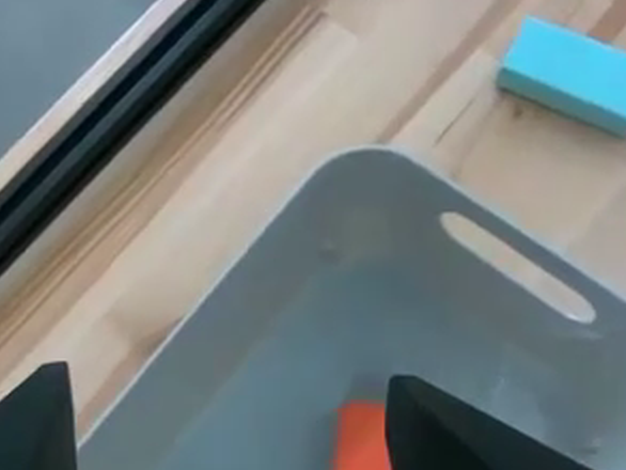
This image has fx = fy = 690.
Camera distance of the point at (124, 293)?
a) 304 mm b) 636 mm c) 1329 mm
a) 304 mm
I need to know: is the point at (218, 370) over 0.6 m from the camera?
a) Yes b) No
b) No
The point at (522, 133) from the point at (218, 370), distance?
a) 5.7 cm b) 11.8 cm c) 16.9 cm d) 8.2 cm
c) 16.9 cm
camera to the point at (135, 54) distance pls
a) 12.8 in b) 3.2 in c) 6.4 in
a) 12.8 in
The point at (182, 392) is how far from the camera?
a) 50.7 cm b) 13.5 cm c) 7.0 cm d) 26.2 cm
d) 26.2 cm
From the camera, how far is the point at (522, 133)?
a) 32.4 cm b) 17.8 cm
a) 32.4 cm
